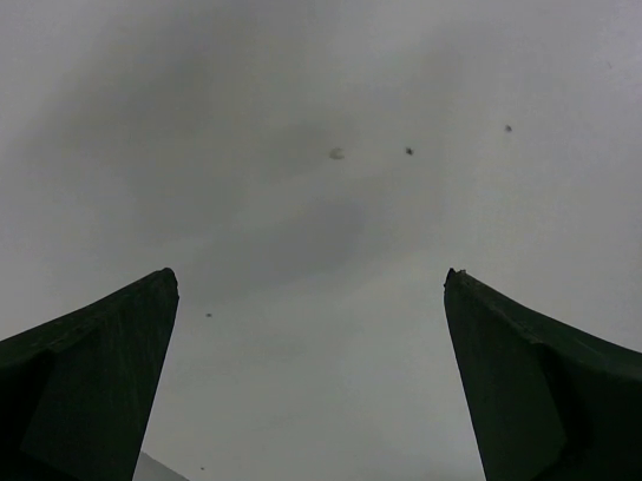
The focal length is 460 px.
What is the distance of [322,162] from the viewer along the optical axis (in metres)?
0.21

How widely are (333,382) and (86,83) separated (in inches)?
8.94

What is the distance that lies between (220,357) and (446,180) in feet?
0.64

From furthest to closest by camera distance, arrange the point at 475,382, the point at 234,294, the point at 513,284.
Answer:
the point at 234,294
the point at 513,284
the point at 475,382

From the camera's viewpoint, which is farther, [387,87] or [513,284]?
[513,284]

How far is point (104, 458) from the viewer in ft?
0.34

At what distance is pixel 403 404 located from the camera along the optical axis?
0.32 meters

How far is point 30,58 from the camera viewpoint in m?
0.20

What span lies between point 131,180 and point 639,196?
23.8 centimetres

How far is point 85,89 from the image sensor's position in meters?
0.20

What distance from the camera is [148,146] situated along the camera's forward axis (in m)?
0.22

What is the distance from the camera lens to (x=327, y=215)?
229 millimetres

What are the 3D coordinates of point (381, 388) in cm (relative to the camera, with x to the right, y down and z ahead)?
(4.0, 9.8, 30.9)

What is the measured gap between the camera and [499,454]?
0.341ft

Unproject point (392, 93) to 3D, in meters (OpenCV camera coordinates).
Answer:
(0.029, -0.060, 0.187)

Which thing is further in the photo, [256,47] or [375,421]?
[375,421]

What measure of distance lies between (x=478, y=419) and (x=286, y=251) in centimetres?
14.7

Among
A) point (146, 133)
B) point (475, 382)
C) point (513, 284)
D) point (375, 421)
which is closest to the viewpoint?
point (475, 382)

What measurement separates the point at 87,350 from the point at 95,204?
171mm

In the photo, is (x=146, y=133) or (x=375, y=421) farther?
(x=375, y=421)

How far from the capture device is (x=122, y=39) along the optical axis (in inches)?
7.44

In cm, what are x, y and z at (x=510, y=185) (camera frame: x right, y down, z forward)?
(8.5, -2.5, 20.5)

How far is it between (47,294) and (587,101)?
1.036ft
